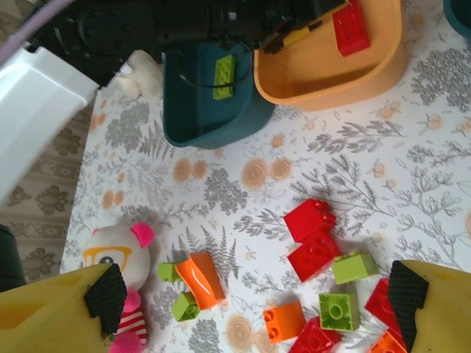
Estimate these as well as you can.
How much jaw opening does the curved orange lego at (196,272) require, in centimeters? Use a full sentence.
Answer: To fit around the curved orange lego at (196,272), the fingers should spread 3.9 cm.
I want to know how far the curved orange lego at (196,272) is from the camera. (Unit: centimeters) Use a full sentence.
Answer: In this image, the depth of the curved orange lego at (196,272) is roughly 41.3 cm.
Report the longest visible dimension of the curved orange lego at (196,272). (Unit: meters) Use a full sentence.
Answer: The object referred to as the curved orange lego at (196,272) is roughly 0.067 m long.
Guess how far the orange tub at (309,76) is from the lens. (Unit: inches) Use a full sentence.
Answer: The estimated depth of the orange tub at (309,76) from the camera is 16.1 in.
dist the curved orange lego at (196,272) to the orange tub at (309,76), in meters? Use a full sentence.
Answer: distance from the curved orange lego at (196,272) to the orange tub at (309,76) is roughly 0.286 m
